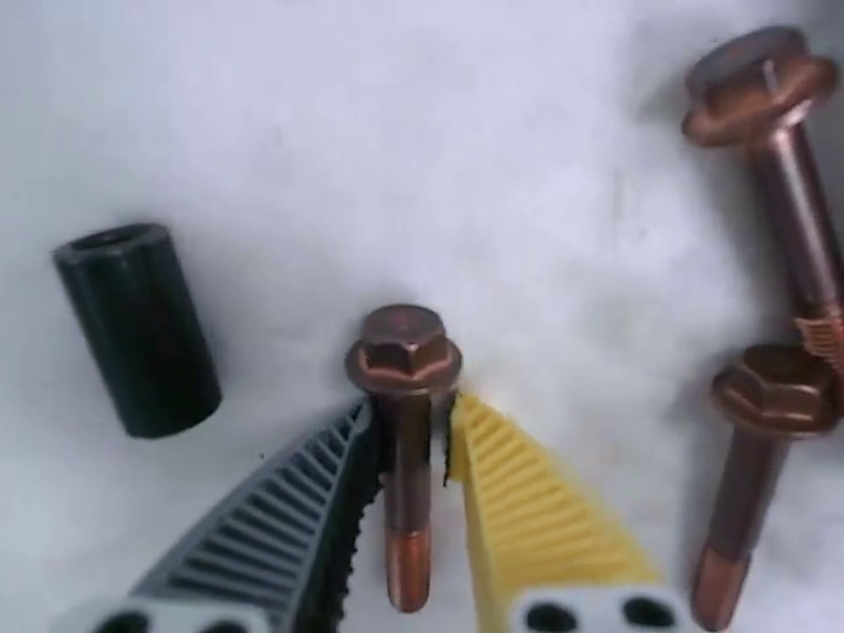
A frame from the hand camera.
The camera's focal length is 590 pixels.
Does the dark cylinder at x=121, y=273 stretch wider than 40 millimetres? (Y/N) N
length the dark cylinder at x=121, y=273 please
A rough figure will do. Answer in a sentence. I'd guess 39 millimetres.
